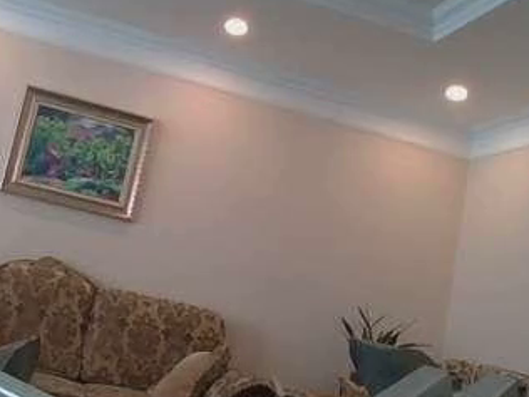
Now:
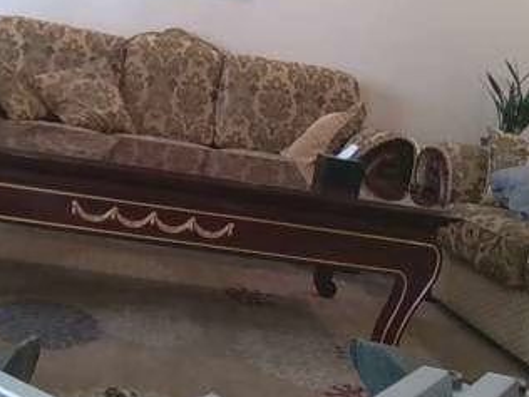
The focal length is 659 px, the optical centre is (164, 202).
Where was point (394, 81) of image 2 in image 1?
[258, 320]
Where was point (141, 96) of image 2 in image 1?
[9, 325]
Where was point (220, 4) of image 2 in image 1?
[95, 237]
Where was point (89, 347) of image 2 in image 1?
out of view
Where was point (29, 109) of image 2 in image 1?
out of view
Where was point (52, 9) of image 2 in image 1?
out of view
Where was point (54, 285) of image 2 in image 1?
out of view
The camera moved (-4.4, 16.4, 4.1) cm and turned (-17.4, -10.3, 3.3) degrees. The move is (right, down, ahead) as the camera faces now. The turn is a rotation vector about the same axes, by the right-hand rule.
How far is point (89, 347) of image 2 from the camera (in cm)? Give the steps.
Match in image 1: out of view, so can't triangulate
Estimated depth: about 181.2 cm
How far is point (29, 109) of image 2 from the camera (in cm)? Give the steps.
Match in image 1: out of view, so can't triangulate
Estimated depth: about 312.2 cm
